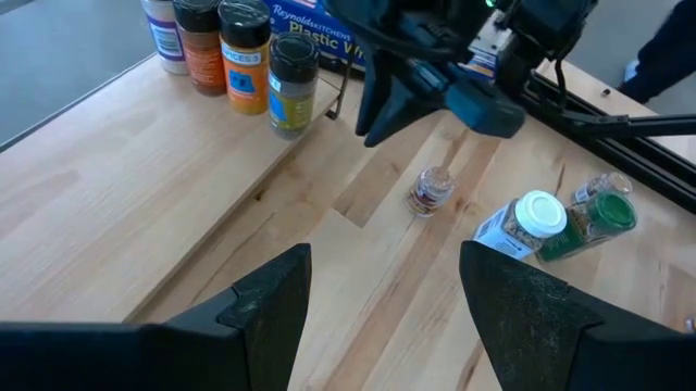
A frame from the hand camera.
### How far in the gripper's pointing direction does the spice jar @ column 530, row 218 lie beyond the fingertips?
About 20.5 cm.

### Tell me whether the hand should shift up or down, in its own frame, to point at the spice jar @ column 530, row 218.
Down.

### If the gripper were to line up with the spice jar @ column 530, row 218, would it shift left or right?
Right.

